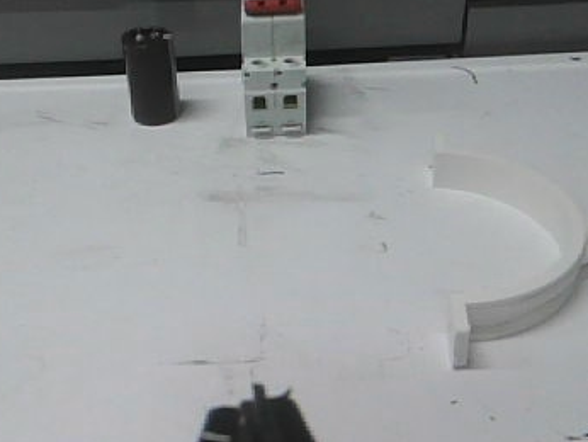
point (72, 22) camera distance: 54.6 cm
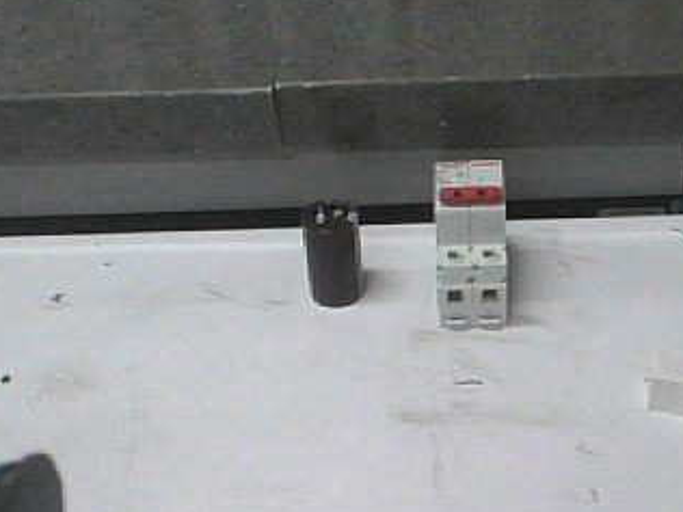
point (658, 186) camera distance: 60.3 cm
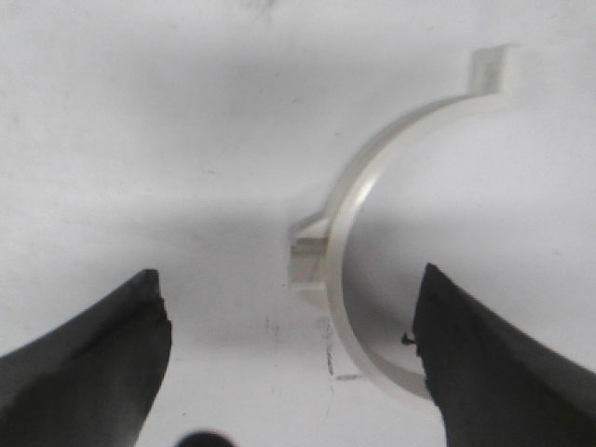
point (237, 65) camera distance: 15.3 cm
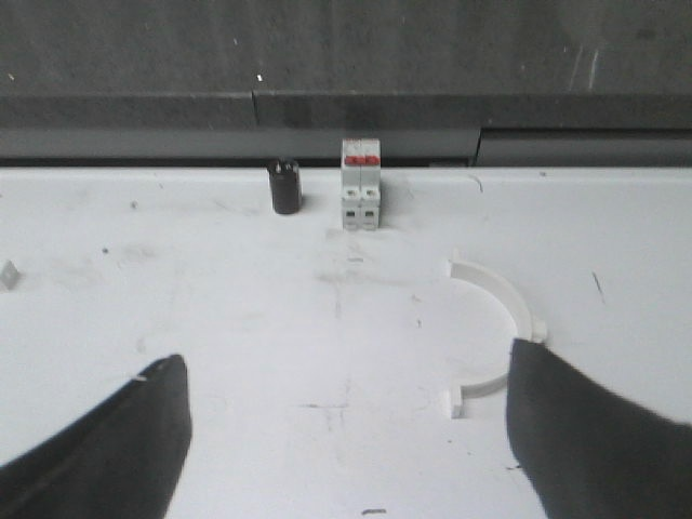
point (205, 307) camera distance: 45.3 cm
